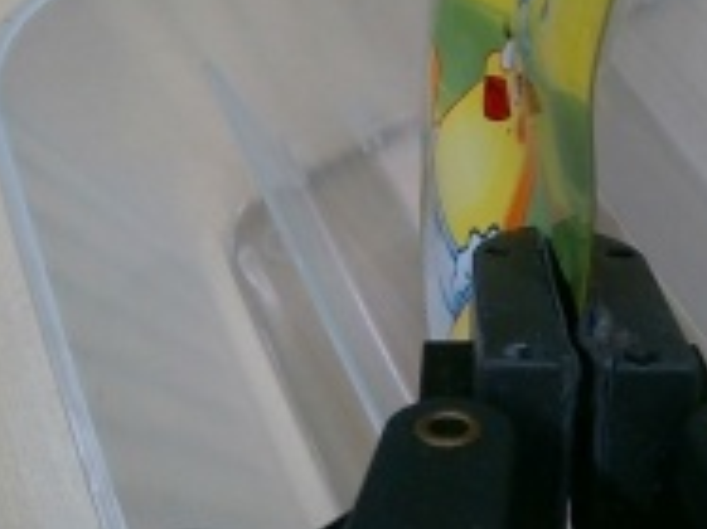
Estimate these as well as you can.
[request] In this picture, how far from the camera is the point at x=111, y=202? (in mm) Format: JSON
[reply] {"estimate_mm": 202}
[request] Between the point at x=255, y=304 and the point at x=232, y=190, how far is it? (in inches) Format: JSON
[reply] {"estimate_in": 1.3}
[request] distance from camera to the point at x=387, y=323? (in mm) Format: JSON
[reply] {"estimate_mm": 231}
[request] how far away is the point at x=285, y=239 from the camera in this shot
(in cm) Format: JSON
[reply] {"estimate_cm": 24.5}
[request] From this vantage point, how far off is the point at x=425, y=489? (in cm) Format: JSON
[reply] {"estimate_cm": 6.4}
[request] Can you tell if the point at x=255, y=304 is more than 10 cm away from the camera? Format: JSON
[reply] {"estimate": true}
